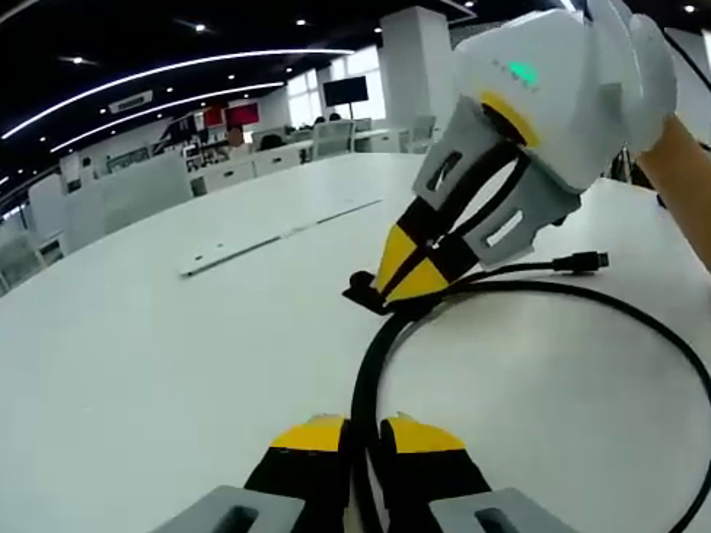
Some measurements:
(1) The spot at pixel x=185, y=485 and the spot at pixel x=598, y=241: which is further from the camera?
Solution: The spot at pixel x=598, y=241
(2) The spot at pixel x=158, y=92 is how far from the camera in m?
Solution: 4.50 metres
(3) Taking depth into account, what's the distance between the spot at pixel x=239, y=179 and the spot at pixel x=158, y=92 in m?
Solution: 4.81 metres
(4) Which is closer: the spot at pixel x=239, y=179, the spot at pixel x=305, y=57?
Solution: The spot at pixel x=239, y=179
